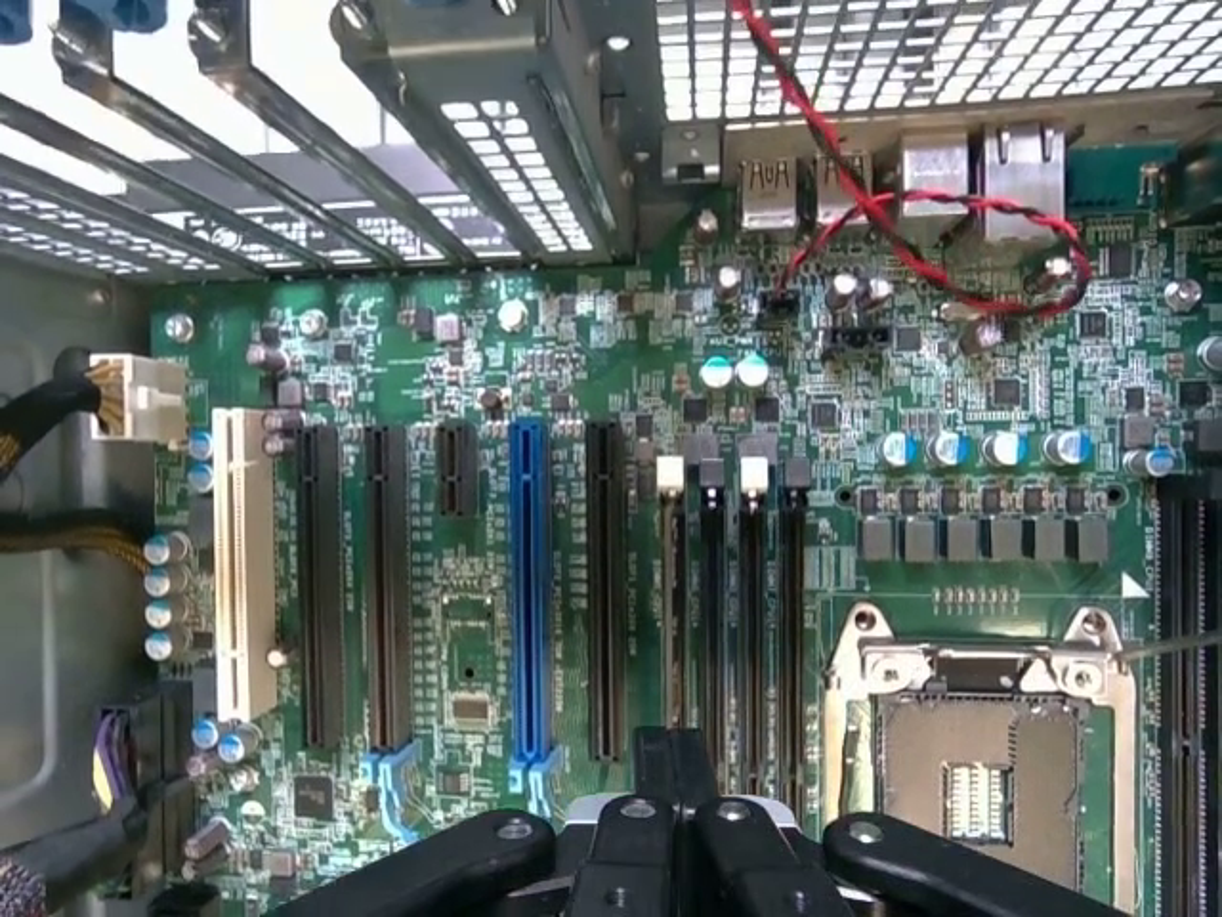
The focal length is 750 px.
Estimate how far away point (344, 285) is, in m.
0.21
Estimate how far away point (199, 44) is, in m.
0.10
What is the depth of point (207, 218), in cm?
16.7
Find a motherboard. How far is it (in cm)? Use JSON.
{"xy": [506, 520], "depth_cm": 21.0}
